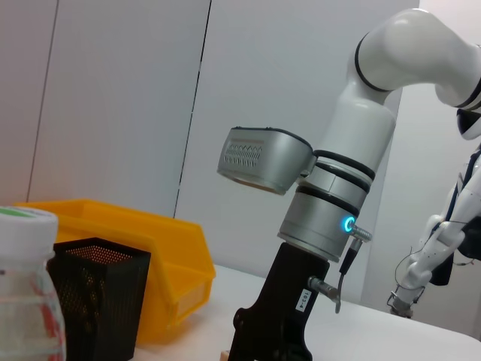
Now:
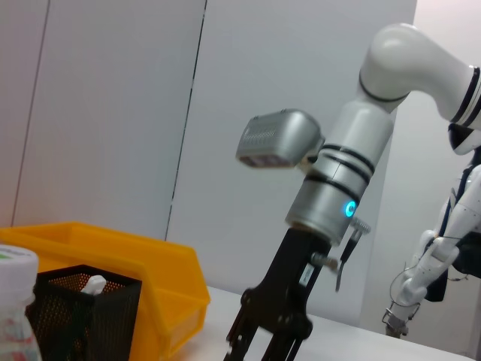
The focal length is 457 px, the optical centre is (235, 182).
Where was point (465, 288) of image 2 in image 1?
[471, 272]
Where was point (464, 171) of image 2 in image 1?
[472, 156]
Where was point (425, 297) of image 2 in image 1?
[430, 281]
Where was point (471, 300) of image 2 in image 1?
[476, 284]
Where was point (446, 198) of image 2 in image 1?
[453, 183]
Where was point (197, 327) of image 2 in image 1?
[203, 299]
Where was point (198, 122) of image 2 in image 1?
[205, 105]
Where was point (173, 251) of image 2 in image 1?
[180, 228]
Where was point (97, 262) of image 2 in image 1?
[108, 235]
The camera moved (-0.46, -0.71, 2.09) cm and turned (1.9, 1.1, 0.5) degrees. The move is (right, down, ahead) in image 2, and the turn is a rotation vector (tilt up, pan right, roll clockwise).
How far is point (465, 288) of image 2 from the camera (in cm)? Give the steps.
Same point in image 1: (471, 272)
Lens distortion: small
Without the rotation = (471, 272) rotated by (-1.9, -1.1, -0.5) degrees = (462, 285)
Disparity in x = 462 − 465 = -3 px, too small to triangulate
Estimated depth ≈ 241.8 cm
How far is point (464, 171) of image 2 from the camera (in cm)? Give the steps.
Same point in image 1: (472, 156)
Lens distortion: small
Without the rotation = (472, 156) rotated by (-1.9, -1.1, -0.5) degrees = (460, 169)
Disparity in x = 460 − 464 = -4 px, too small to triangulate
Estimated depth ≈ 200.2 cm
